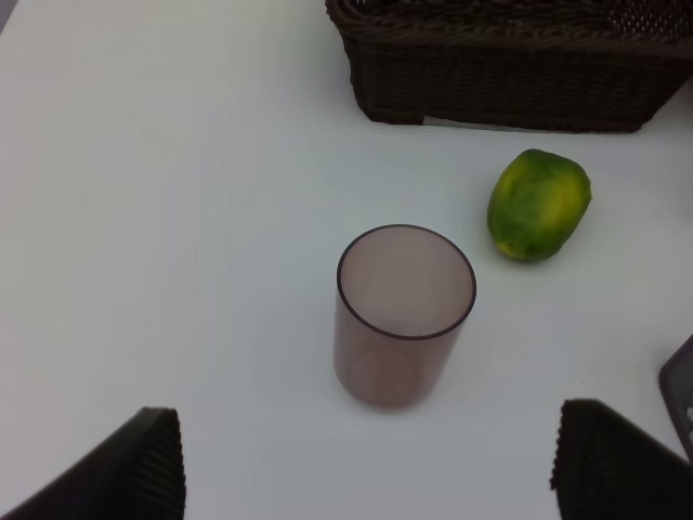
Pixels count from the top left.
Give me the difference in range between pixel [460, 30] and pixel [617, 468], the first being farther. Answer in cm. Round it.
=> The front-to-back separation from pixel [617, 468] back to pixel [460, 30] is 36 cm.
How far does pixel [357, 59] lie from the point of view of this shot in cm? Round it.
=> Relative to the camera, pixel [357, 59] sits at a depth of 49 cm.
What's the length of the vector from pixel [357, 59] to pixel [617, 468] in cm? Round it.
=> The actual distance between pixel [357, 59] and pixel [617, 468] is close to 43 cm.
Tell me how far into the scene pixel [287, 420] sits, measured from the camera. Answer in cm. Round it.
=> The picture puts pixel [287, 420] at a depth of 39 cm.
